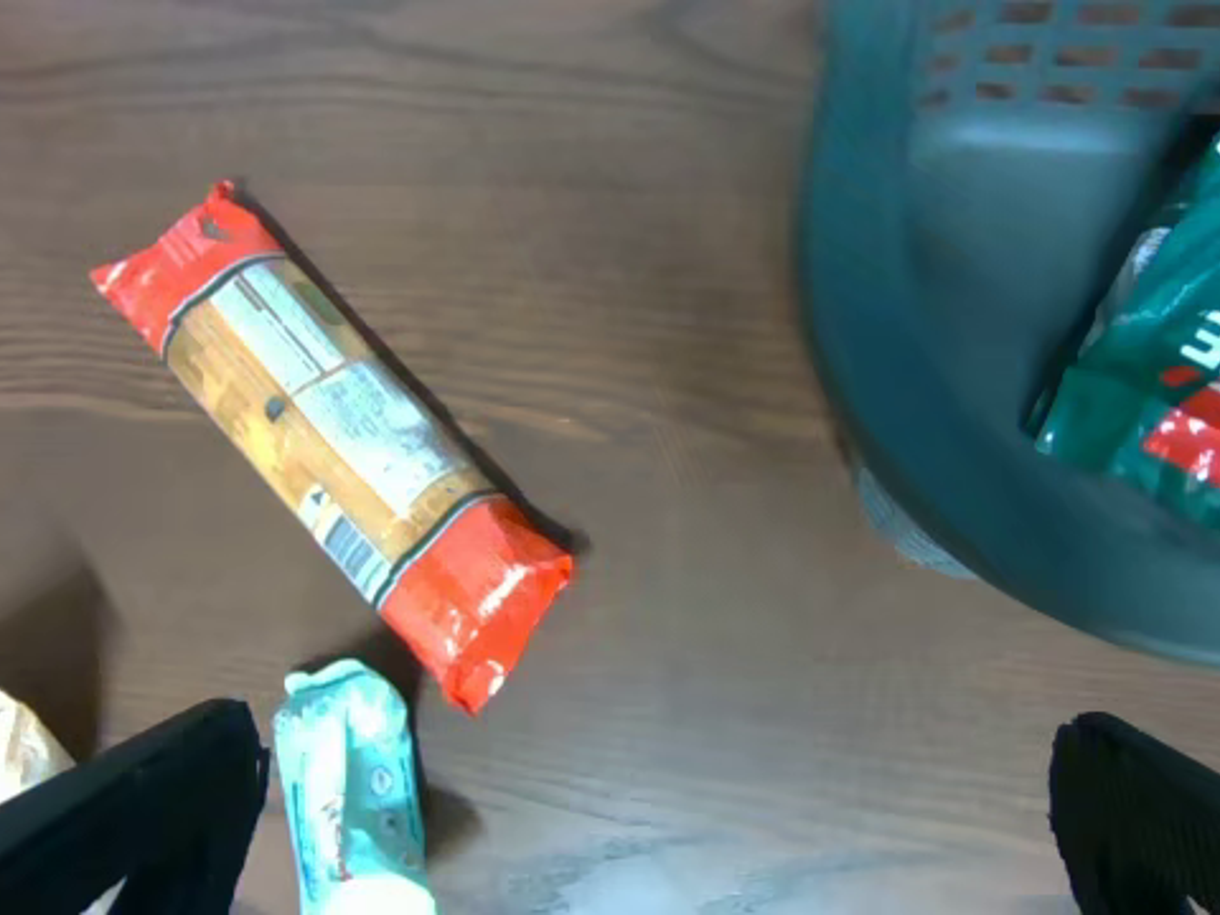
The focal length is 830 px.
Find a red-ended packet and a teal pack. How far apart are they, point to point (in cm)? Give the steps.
Red-ended packet: pixel (443, 557), depth ≈ 37.2 cm
Teal pack: pixel (341, 740), depth ≈ 35.3 cm
Offset in the image plane ≈ 8.6 cm
Depth offset = 37.2 − 35.3 = 1.9 cm
Distance = √(offset in the image plane² + depth offset²) = √(8.6² + 1.9²) = 8.8 cm
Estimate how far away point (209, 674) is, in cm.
40.8
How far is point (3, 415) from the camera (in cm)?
44.9
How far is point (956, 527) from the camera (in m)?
0.127
